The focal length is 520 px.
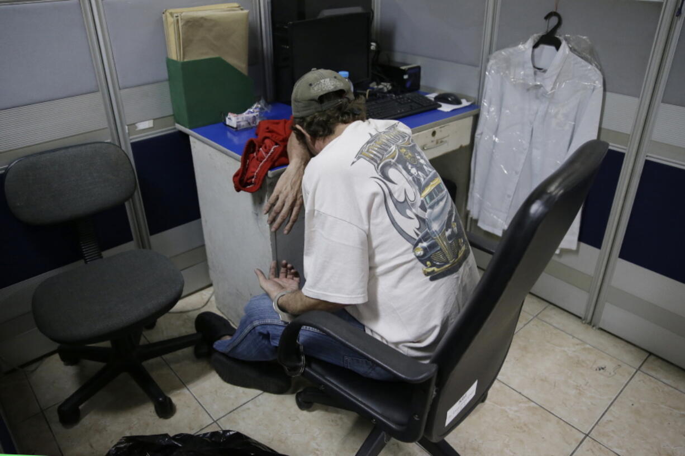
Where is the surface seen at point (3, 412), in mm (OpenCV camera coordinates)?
(-1167, 633, 1782)

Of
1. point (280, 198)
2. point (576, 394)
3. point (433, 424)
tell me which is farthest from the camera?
point (576, 394)

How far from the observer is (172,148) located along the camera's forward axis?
211cm

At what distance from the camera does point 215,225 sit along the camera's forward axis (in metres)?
2.07

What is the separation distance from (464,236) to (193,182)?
1.32 metres

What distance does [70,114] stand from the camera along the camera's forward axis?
1.81 meters

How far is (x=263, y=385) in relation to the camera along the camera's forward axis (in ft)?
6.14

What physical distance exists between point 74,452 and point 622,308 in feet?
6.84

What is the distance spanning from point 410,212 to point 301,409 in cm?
97

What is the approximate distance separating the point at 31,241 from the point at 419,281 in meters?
1.46

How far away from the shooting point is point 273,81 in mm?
2295

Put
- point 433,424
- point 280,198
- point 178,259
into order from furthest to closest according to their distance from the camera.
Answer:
1. point 178,259
2. point 280,198
3. point 433,424

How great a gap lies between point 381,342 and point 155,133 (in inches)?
54.7

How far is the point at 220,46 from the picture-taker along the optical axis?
193cm

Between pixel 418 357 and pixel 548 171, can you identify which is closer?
pixel 418 357

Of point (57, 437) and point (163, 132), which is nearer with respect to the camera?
point (57, 437)

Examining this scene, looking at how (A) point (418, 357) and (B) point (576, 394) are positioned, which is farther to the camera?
(B) point (576, 394)

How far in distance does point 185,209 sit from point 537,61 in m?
1.57

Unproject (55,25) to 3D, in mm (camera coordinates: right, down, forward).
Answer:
(-930, -654, 1678)

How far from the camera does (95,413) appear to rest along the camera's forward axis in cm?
180

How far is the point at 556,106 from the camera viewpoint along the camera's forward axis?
198 cm

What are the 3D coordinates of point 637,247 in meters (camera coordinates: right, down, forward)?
(1.13, 0.08, 1.98)

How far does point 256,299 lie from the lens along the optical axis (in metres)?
1.66
